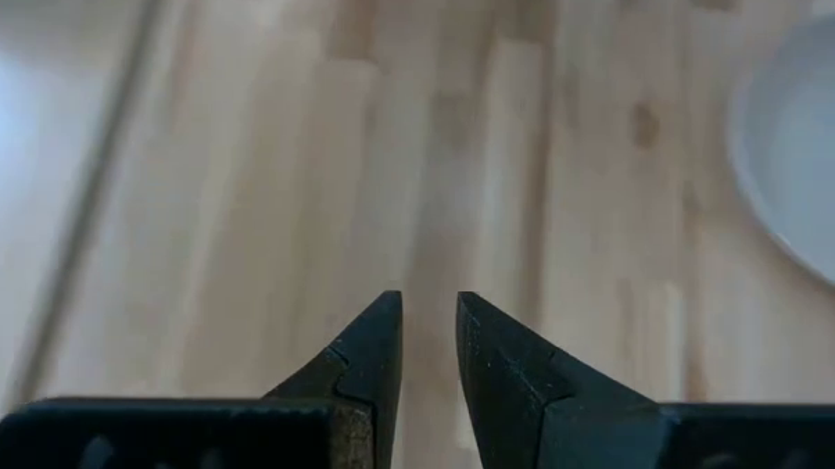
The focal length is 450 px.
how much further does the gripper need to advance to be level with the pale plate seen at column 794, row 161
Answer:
approximately 20.6 centimetres
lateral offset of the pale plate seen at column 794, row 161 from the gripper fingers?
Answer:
right: 26.2 centimetres
